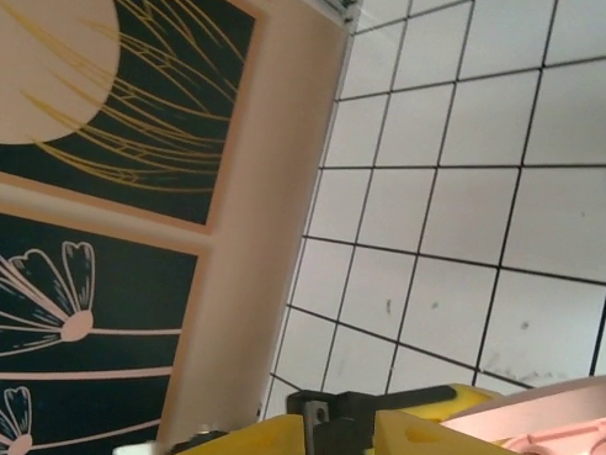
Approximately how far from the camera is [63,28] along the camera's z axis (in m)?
0.58

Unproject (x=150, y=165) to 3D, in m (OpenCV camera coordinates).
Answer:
(-0.195, -0.078, 0.643)

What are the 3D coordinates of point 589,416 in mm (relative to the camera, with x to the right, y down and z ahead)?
(72, 47, 115)

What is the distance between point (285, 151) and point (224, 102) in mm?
116

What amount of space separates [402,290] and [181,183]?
0.33m

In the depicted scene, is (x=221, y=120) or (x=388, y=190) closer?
(x=388, y=190)

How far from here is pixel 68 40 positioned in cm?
58.0

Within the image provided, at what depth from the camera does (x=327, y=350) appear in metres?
0.61

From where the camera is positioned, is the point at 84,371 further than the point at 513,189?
Yes

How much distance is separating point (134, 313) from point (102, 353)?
61 millimetres

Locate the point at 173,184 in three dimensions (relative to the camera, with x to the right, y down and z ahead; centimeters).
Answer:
(-17.2, -5.6, 66.1)

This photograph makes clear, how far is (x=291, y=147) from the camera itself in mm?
763

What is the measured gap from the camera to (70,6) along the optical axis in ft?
1.90

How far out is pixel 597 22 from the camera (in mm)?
439

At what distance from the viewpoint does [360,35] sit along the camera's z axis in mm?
704

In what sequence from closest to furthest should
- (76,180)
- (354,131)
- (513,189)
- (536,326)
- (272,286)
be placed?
(536,326)
(513,189)
(76,180)
(354,131)
(272,286)

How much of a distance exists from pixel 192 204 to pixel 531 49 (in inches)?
17.75

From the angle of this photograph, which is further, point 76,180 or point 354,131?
point 354,131

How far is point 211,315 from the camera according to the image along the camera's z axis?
2.295 feet

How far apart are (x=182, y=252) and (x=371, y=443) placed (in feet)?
1.76

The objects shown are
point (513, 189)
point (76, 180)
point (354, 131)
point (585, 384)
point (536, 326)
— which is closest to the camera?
point (585, 384)

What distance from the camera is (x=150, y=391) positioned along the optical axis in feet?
2.15

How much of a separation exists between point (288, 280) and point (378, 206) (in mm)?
184
